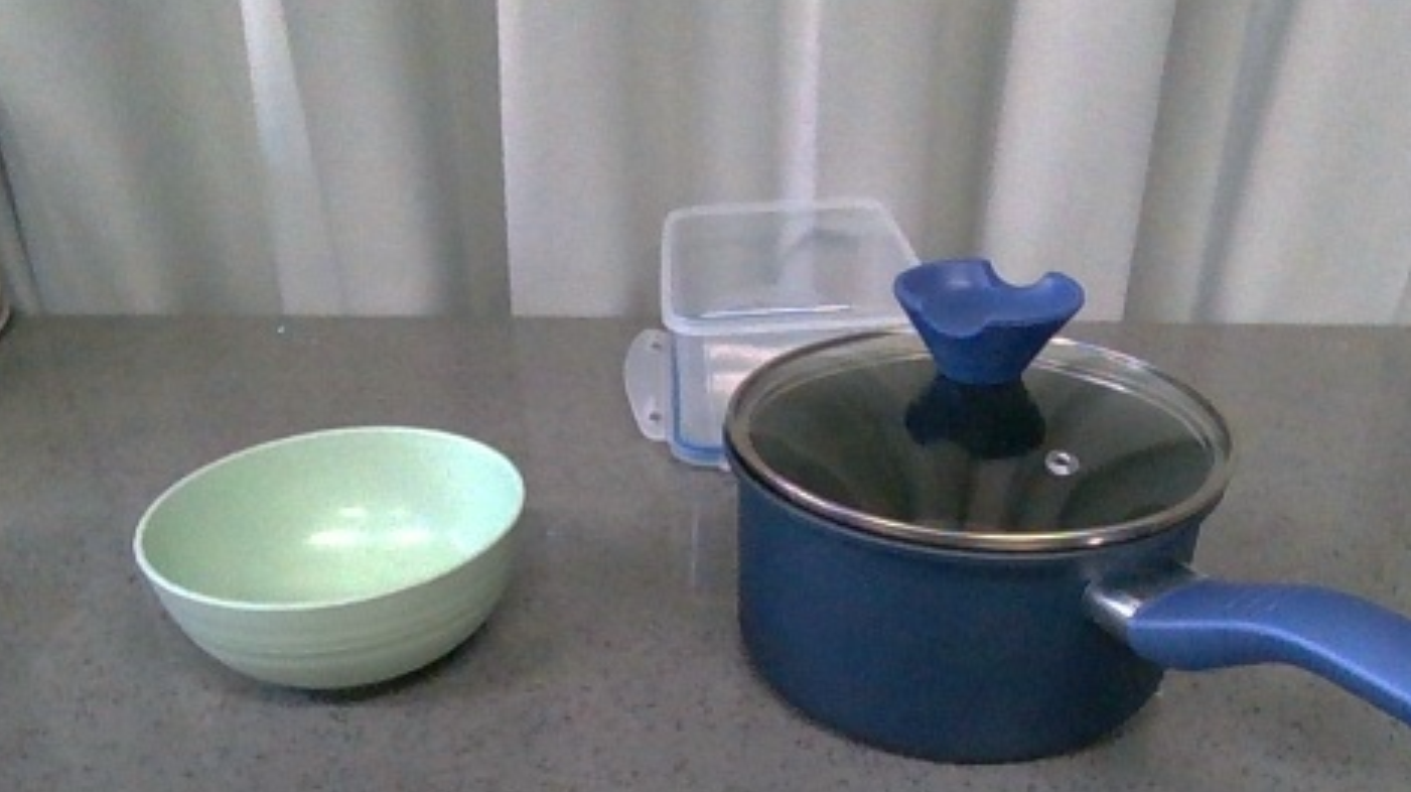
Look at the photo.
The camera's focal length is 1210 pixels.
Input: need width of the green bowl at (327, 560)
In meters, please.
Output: Somewhere near 0.125 m.
